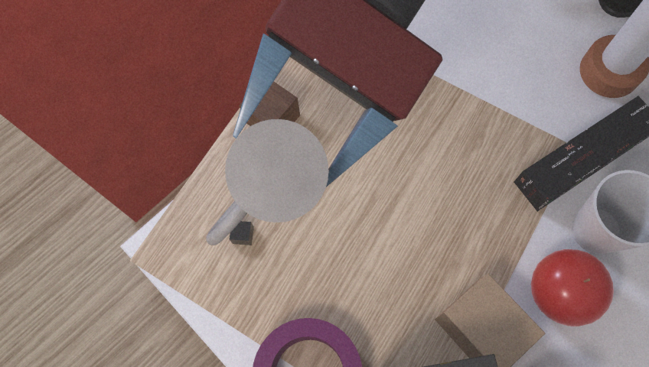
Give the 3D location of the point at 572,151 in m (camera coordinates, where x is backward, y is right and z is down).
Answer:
(-0.687, 0.288, -0.037)

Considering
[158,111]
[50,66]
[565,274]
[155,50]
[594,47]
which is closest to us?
[565,274]

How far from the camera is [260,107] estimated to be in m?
0.71

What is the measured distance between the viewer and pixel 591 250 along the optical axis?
0.68m

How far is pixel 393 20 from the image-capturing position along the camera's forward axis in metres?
0.43

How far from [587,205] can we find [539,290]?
0.348 ft

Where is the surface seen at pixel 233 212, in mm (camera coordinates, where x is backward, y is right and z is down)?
(-405, -62, 20)

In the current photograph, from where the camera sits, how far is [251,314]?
0.68m

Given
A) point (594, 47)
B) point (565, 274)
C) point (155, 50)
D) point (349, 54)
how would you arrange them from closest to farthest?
point (349, 54), point (565, 274), point (594, 47), point (155, 50)

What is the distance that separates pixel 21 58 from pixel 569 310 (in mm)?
748

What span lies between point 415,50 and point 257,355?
0.36 m

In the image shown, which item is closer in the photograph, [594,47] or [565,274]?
[565,274]

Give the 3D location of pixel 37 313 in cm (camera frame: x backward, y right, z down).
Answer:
(-132.5, -64.3, 29.3)

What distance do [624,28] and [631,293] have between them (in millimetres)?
302

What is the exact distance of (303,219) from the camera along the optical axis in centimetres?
71.1

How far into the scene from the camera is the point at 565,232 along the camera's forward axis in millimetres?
698

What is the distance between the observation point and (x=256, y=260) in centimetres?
69.6

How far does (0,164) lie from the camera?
144.7 cm

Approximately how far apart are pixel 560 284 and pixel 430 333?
5.93 inches

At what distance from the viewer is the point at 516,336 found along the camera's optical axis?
1.953 feet

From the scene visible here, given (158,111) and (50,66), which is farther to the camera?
(158,111)

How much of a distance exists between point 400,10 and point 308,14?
0.07 m

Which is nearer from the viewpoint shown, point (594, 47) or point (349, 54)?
point (349, 54)
